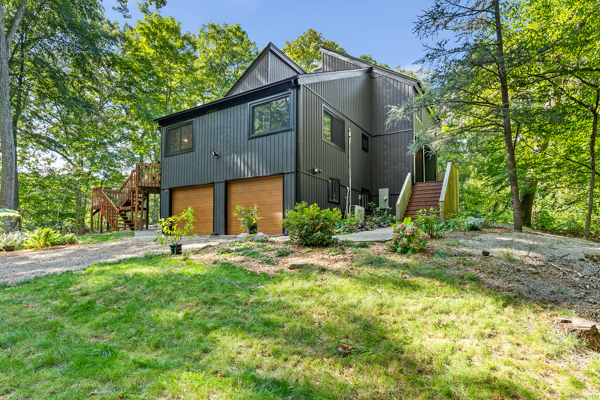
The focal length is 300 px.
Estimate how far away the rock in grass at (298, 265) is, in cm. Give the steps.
Edges: (287, 266), (310, 264)
Physical size ≈ 32.8 cm
Size in the image = √((310 - 287)² + (266 - 264)²) = 23 px
Depth = focal length · physical size / size in the image = 300 · 32.8 / 23 = 427.8 cm
